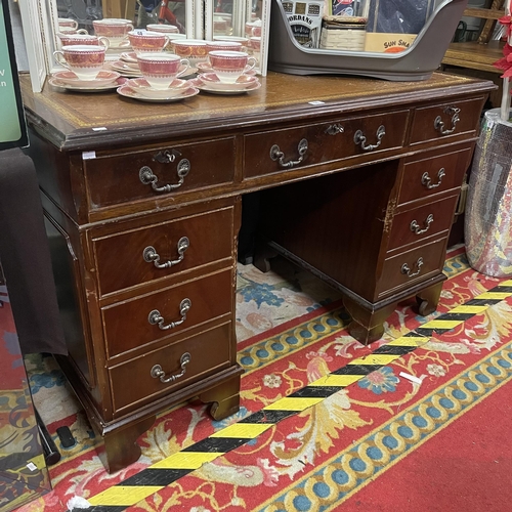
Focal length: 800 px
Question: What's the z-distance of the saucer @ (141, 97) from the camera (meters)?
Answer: Relative to the camera, the saucer @ (141, 97) sits at a depth of 1.683 m.

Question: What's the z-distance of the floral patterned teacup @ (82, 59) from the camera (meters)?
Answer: Relative to the camera, the floral patterned teacup @ (82, 59) sits at a depth of 1.687 m.

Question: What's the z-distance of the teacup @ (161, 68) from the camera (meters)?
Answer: Relative to the camera, the teacup @ (161, 68) sits at a depth of 1.683 m.

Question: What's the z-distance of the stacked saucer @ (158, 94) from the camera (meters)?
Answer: Relative to the camera, the stacked saucer @ (158, 94) sits at a depth of 1.685 m.

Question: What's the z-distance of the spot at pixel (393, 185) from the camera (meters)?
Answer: Relative to the camera, the spot at pixel (393, 185) sits at a depth of 2.112 m.

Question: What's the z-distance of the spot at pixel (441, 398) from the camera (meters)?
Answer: Relative to the camera, the spot at pixel (441, 398) sits at a depth of 2.127 m.

